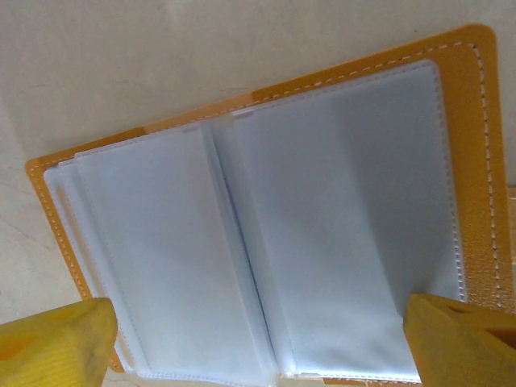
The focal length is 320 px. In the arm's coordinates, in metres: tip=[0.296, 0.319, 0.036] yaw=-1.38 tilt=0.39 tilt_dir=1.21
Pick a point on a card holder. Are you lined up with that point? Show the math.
Card holder: at (322, 226)
Going straight down, the gripper lands at: (273, 288)
Gap right in the image ≈ 0.016 m
Gap up in the image ≈ 0.023 m
Image right, in the arm's axes = (cos(yaw), sin(yaw)) = (cos(-1.38), sin(-1.38)) = (0.190, -0.982)
Image up, in the arm's axes = (-sin(yaw), cos(yaw)) = (0.982, 0.190)
Move = gap right · image right + gap up · image up = 0.016 · (0.190, -0.982) + 0.023 · (0.982, 0.190) = (0.026, -0.011) m
Target = tip + move = (0.296, 0.319) + (0.026, -0.011) = (0.322, 0.308) m
Length of the move = √(0.026² + (-0.011)²) = 0.028 m
Lined up (within 0.02 m)? 0.028 ≥ 0.02, so no
